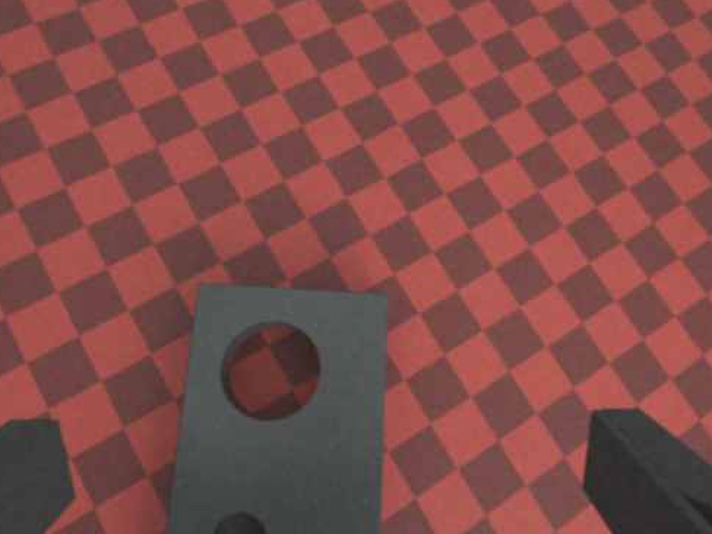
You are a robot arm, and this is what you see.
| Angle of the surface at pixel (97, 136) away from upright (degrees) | 90 deg |
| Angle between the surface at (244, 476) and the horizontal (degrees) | 0 deg |
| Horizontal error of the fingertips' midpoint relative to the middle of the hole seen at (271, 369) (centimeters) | 2.5 cm |
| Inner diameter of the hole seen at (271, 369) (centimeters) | 2.7 cm |
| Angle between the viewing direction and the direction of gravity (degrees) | 16 deg |
